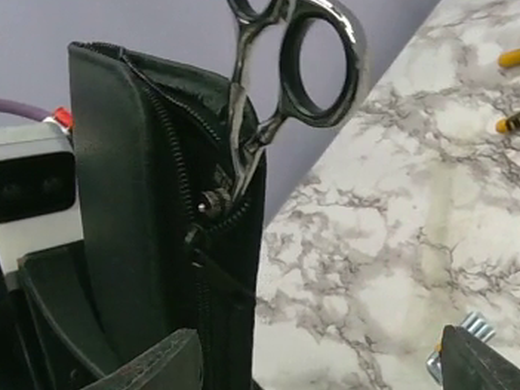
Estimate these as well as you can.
Identify whether the black pouch @ (x=169, y=269) is left or right of the gripper in the image.
Left.
How big is the gap between the gripper tips and the strapped scissors @ (x=307, y=2)?
Approx. 8.1 centimeters.
How far ahead along the tool axis is the black pouch @ (x=169, y=269) from the TCP?
Approx. 3.3 centimeters.
